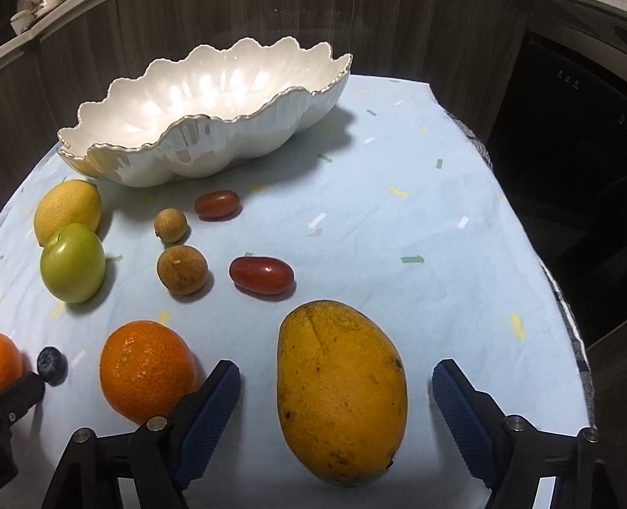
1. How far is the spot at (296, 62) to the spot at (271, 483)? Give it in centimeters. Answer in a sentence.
The spot at (296, 62) and the spot at (271, 483) sit about 37.0 centimeters from each other.
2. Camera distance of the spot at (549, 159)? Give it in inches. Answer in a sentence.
The depth of the spot at (549, 159) is 17.2 inches.
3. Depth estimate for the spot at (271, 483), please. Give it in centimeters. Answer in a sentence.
The distance between the lens and the spot at (271, 483) is 8.9 centimeters.
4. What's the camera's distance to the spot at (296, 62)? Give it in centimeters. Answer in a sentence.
The camera is separated from the spot at (296, 62) by 28.7 centimeters.
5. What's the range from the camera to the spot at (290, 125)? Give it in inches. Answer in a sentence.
The camera is separated from the spot at (290, 125) by 7.2 inches.
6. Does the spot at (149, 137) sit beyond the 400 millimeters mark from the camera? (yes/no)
No
